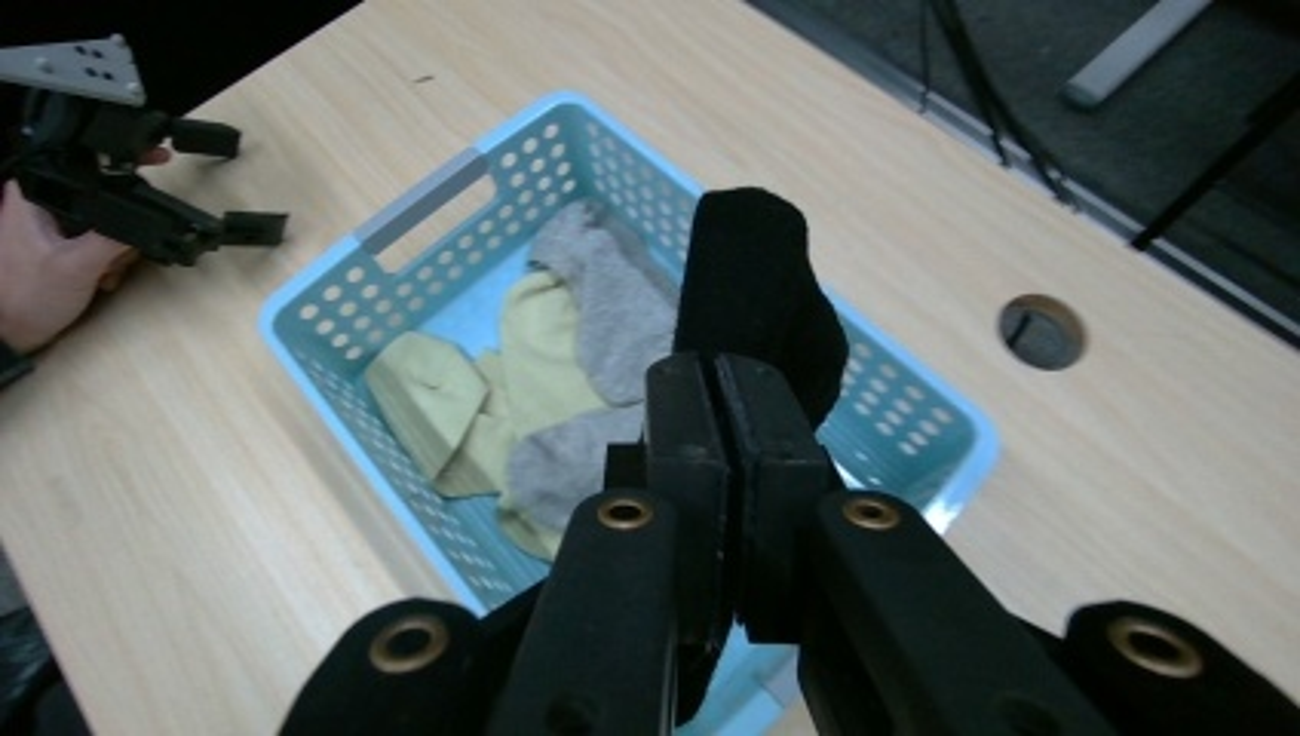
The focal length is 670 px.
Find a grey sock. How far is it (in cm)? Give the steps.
Pixel: (590, 249)
Edge pixels: (581, 314), (665, 275)
Apparent span = √((665 − 581)² + (314 − 275)²) = 93 px
Physical span ≈ 5.8 cm
Depth = focal length × physical span / apparent span = 670 × 5.8 / 93 = 41.8 cm
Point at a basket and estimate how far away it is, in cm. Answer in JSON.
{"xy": [909, 440], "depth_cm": 33.4}
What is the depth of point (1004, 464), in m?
0.357
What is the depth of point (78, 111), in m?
0.351
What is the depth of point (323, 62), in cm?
51.7
